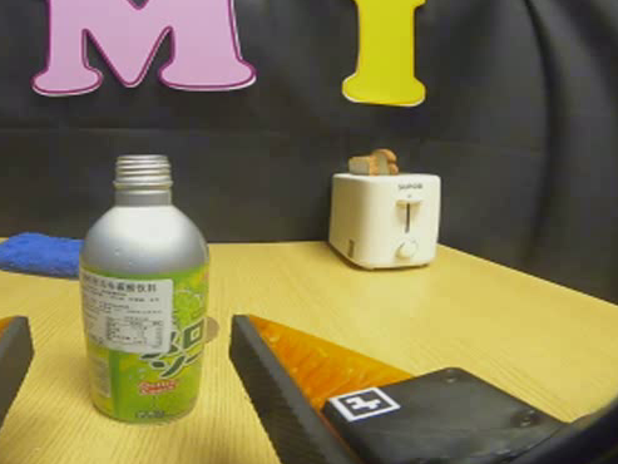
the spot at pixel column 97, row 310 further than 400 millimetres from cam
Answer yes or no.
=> No
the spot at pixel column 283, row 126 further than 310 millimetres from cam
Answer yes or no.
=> Yes
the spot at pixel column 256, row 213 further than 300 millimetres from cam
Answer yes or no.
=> Yes
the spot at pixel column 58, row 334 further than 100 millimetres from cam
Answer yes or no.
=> Yes
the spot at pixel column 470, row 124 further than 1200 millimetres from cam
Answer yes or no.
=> No
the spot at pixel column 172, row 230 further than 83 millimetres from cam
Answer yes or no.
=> Yes
